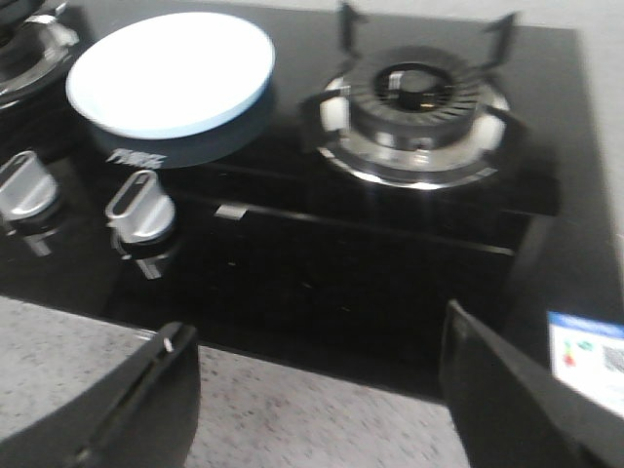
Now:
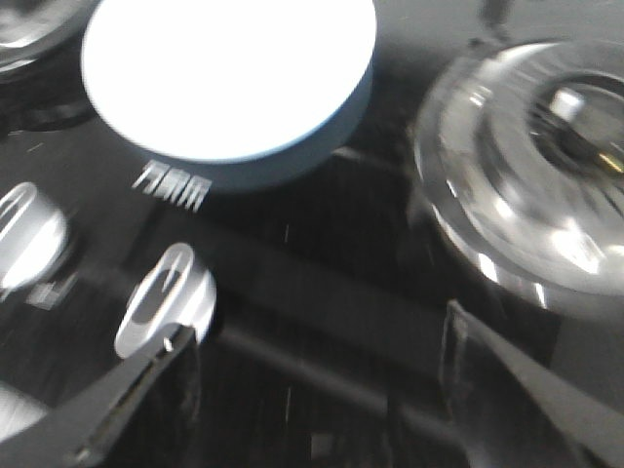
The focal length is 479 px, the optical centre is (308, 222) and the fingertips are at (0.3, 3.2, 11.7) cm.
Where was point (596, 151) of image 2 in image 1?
[419, 103]
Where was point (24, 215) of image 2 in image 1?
[26, 171]
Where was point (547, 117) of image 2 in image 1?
[388, 94]
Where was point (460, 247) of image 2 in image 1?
[343, 167]
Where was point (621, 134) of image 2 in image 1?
[430, 87]
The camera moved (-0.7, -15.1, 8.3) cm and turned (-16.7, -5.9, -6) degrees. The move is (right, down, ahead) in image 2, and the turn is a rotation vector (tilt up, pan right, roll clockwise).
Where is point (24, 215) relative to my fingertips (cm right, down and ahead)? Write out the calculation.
Match in image 1: (26, 171)
Lens distortion: small
With the camera's turn undone = (26, 171) rotated by (16.7, 5.9, 6) degrees = (83, -1)
Disparity in y = -1 - 215 = -216 px
Pixels from centre = -1 - 222 = -223 px
Depth = (focal length * move down - pixels from centre * move ahead) / disparity = (479 * (-15.1) - (-223) * 8.3) / (-216) = (-7232.9 - (-1850.9)) / (-216) = -5382 / (-216) = 24.9 cm
Right of the camera ~ -14.6 cm
Down from the camera ~ -0.3 cm
From the fingertips = (right, down, depth) - fingertips = (-14.6, -0.3, 24.9) - (0.3, 3.2, 11.7) = (-14.9, -3.5, 13.2) cm
Is that point where the fingertips would close? no
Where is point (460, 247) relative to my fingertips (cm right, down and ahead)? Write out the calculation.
Match in image 1: (343, 167)
Lens distortion: small
With the camera's turn undone = (343, 167) rotated by (16.7, 5.9, 6) degrees = (412, 22)
Disparity in y = 22 - 247 = -225 px
Pixels from centre = 22 - 222 = -200 px
Depth = (focal length * move down - pixels from centre * move ahead) / disparity = (479 * (-15.1) - (-200) * 8.3) / (-225) = (-7232.9 - (-1660)) / (-225) = -5572.9 / (-225) = 24.8 cm
Right of the camera = (x - centre x) * depth / focal length = (460 - 308) * 24.8 / 479 = 7.9 cm
Down from the camera = (y - centre y) * depth / focal length = (247 - 222) * 24.8 / 479 = 1.3 cm
From the fingertips = (right, down, depth) - fingertips = (7.9, 1.3, 24.8) - (0.3, 3.2, 11.7) = (7.6, -1.9, 13.1) cm
Is that point where the fingertips would close? no
